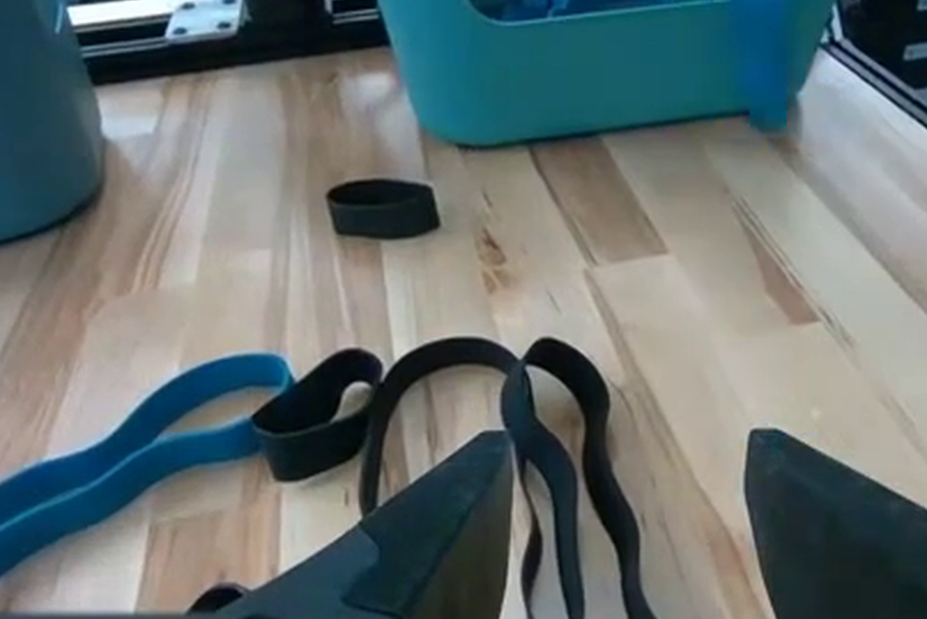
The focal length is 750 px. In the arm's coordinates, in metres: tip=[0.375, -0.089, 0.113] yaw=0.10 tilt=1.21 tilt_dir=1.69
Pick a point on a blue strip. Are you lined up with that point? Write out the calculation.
Blue strip: at (83, 482)
Where the gripper would land if it went straight down: below the image
Error right in the image ≈ -0.189 m
Error up in the image ≈ 0.093 m
Image right, in the arm's axes = (cos(yaw), sin(yaw)) = (cos(0.10), sin(0.10)) = (0.995, 0.100)
Image up, in the arm's axes = (-sin(yaw), cos(yaw)) = (-0.100, 0.995)
Move = error right * image right + error up * image up = -0.189 * (0.995, 0.100) + 0.093 * (-0.100, 0.995) = (-0.197, 0.074) m
Goal = tip + move = (0.375, -0.089) + (-0.197, 0.074) = (0.178, -0.015) m
Distance to move = sqrt((-0.197)^2 + 0.074^2) = 0.210 m
Lined up (within 0.02 m)? 0.210 >= 0.02, so no
